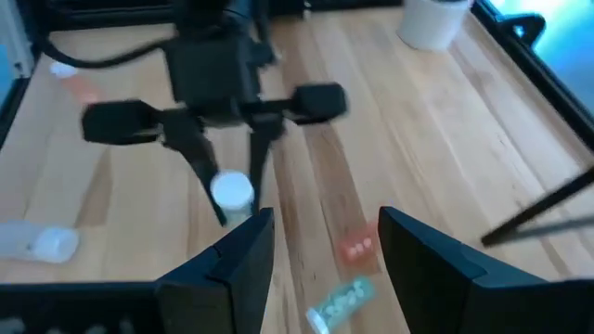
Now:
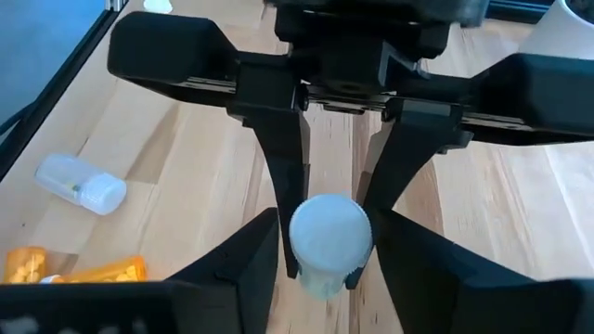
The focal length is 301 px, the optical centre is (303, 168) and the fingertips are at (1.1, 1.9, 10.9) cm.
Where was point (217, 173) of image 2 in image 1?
[159, 200]
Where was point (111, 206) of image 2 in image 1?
[67, 252]
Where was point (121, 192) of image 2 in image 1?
[74, 239]
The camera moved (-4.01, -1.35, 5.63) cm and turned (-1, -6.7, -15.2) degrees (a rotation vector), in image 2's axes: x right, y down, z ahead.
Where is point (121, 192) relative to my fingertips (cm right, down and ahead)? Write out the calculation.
Same point in image 1: (74, 239)
Lens distortion: small
Corrected for the turn = (74, 239) rotated by (1, 6.7, 15.2) degrees = (117, 175)
Parallax in y = 175 - 192 = -17 px
Pixels from centre = 175 - 168 = 7 px
Depth = (focal length * move down - pixels from centre * move ahead) / parallax = (301 * (-1.35) - 7 * 5.63) / (-17) = (-406.35 - 39.41) / (-17) = -445.76 / (-17) = 26.2 cm
Right of the camera: about -16.0 cm
Down from the camera: about 2.1 cm
From the fingertips = (right, down, depth) - fingertips = (-16.0, 2.1, 26.2) - (1.1, 1.9, 10.9) = (-17.1, 0.2, 15.3) cm
If I closed now, would that point be between the fingertips? no
